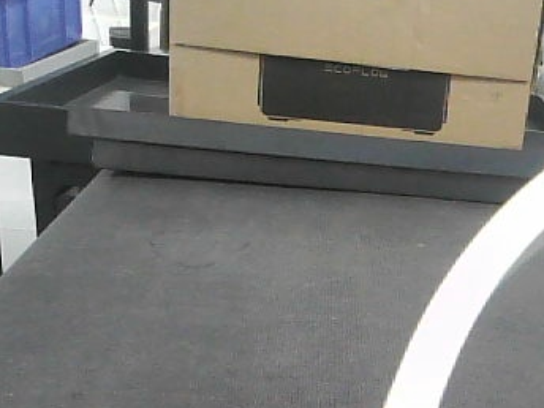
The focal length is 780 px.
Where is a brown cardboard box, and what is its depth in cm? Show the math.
Pixel: (356, 34)
Edge pixels: (169, 23), (535, 62)
Size in pixels = sqrt((535 - 169)**2 + (62 - 23)**2) = 368 px
Real size ~ 45.2 cm
Depth = focal length * real size / size in pixels = 780 * 45.2 / 368 = 95.8 cm
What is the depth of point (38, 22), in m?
1.58
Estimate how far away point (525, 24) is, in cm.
97.1
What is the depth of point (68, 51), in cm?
169.6
